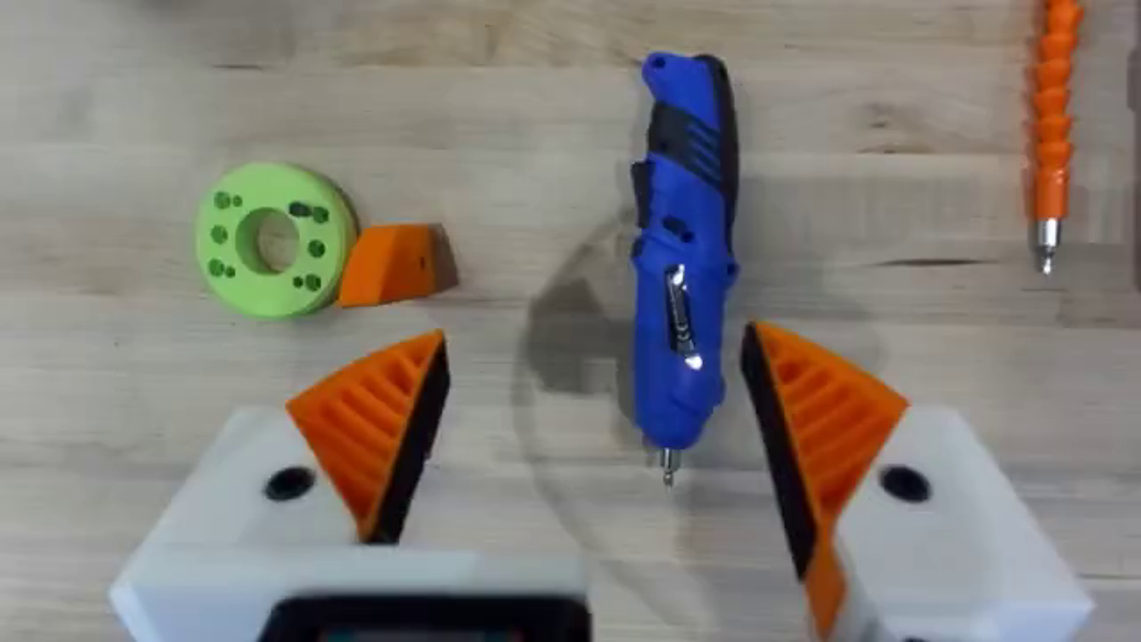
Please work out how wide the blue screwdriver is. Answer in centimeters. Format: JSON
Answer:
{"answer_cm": 5.3}
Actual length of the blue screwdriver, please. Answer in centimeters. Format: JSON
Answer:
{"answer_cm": 19.8}
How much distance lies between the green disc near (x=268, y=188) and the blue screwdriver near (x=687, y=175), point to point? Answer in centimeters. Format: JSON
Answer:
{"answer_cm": 23.0}
